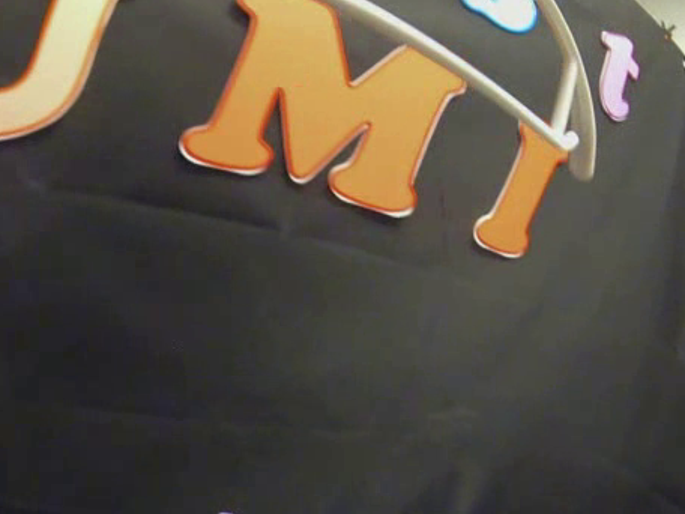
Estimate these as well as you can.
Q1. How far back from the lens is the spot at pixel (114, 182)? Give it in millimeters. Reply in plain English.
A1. From the lens, the spot at pixel (114, 182) is about 505 mm away.

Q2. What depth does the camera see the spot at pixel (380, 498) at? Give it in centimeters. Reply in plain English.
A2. Relative to the camera, the spot at pixel (380, 498) sits at a depth of 85.2 cm.

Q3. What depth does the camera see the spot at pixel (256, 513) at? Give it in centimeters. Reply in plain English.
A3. The distance between the lens and the spot at pixel (256, 513) is 77.8 cm.

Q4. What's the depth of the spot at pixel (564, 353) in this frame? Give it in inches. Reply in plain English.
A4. The distance between the lens and the spot at pixel (564, 353) is 32.1 in.

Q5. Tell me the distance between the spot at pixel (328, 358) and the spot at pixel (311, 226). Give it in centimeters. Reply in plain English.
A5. The real-world distance between the spot at pixel (328, 358) and the spot at pixel (311, 226) is approximately 23.2 cm.

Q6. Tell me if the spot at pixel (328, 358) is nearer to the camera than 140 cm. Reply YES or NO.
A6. YES.

